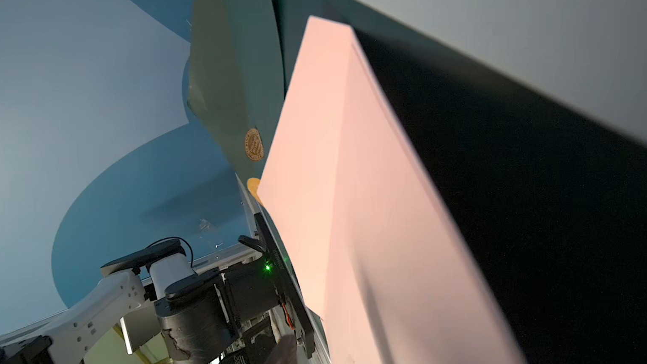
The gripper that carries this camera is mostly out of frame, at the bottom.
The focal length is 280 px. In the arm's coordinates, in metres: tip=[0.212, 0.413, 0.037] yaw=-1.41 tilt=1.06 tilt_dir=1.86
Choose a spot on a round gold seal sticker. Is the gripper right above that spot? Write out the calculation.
Round gold seal sticker: at (254, 147)
Spot straight below the gripper: (378, 335)
Error right in the image: about -0.202 m
Error up in the image: about -0.015 m (as if seen from straight overhead; perspective puts the point's pixel above the landing spot)
Image right, in the arm's axes = (cos(yaw), sin(yaw)) = (cos(-1.41), sin(-1.41)) = (0.160, -0.987)
Image up, in the arm's axes = (-sin(yaw), cos(yaw)) = (0.987, 0.160)
Move = error right * image right + error up * image up = -0.202 * (0.160, -0.987) + (-0.015) * (0.987, 0.160) = (-0.047, 0.197) m
New position = tip + move = (0.212, 0.413) + (-0.047, 0.197) = (0.165, 0.610) m
Length of the move = sqrt((-0.047)^2 + 0.197^2) = 0.203 m
Lined up (within 0.02 m)? 0.203 >= 0.02, so no
